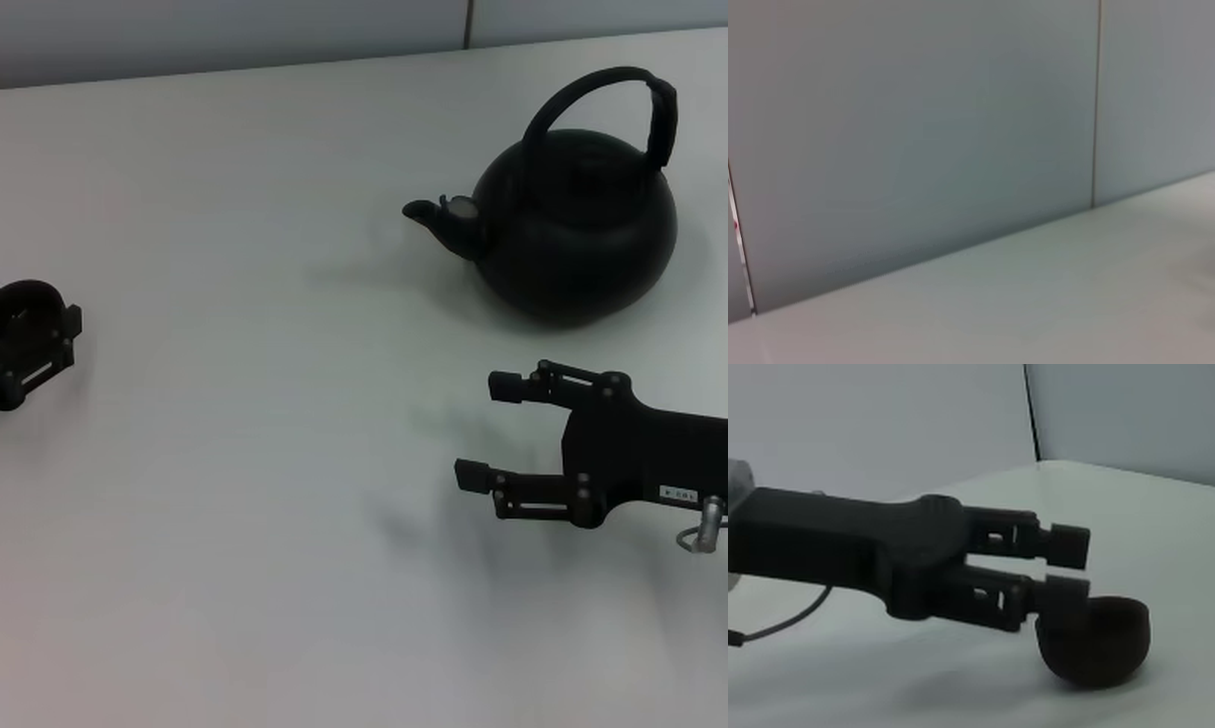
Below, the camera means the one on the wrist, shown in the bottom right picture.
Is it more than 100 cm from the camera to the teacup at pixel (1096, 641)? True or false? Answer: false
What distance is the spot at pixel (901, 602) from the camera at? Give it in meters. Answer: Maybe 0.441 m.
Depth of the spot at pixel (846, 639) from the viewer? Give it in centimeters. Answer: It's roughly 58.7 cm from the lens.
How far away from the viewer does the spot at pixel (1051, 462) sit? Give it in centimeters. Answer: About 94.9 cm.
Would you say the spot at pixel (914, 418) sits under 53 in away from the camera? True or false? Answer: true
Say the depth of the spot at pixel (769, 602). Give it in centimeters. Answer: The spot at pixel (769, 602) sits about 67.9 cm away.
